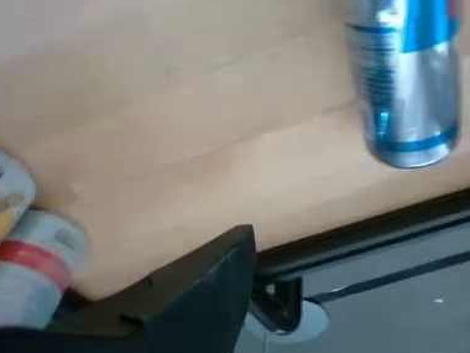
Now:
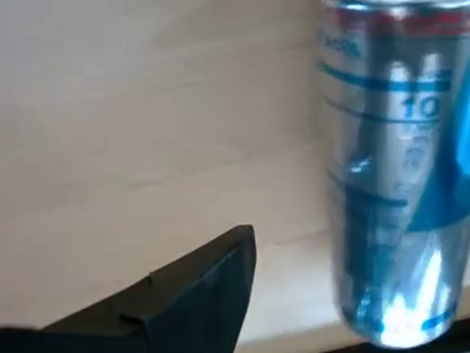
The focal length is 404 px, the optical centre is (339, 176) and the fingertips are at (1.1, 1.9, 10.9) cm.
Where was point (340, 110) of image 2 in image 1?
out of view
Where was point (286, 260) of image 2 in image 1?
[329, 131]
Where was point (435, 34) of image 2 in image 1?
out of view
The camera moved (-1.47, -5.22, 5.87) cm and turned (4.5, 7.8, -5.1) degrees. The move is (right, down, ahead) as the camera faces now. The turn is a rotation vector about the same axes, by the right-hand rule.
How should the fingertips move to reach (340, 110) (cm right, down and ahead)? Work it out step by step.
Same point in image 1: out of view, so can't triangulate
Estimated depth ~ 12.4 cm
Right of the camera = (x - centre x) * depth / focal length = (340 - 339) * 12.4 / 404 = 0.0 cm
Down from the camera = (y - centre y) * depth / focal length = (110 - 176) * 12.4 / 404 = -2.0 cm
Offset = (right, down, depth) - fingertips = (0.0, -2.0, 12.4) - (1.1, 1.9, 10.9) = (-1.1, -3.9, 1.5) cm
Between the fingers? no
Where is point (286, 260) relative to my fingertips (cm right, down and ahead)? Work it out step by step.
Same point in image 1: (329, 131)
Lens distortion: small
Corrected for the turn = (329, 131) rotated by (-4.5, -7.8, 5.1) degrees = (276, 159)
Parallax in y = 159 - 260 = -101 px
Pixels from centre = 159 - 176 = -17 px
Depth = (focal length * move down - pixels from centre * move ahead) / parallax = (404 * (-5.22) - (-17) * 5.87) / (-101) = (-2108.88 - (-99.79)) / (-101) = -2009.09 / (-101) = 19.9 cm
Right of the camera = (x - centre x) * depth / focal length = (286 - 339) * 19.9 / 404 = -2.6 cm
Down from the camera = (y - centre y) * depth / focal length = (260 - 176) * 19.9 / 404 = 4.1 cm
Offset = (right, down, depth) - fingertips = (-2.6, 4.1, 19.9) - (1.1, 1.9, 10.9) = (-3.7, 2.2, 9.0) cm
Between the fingers? no
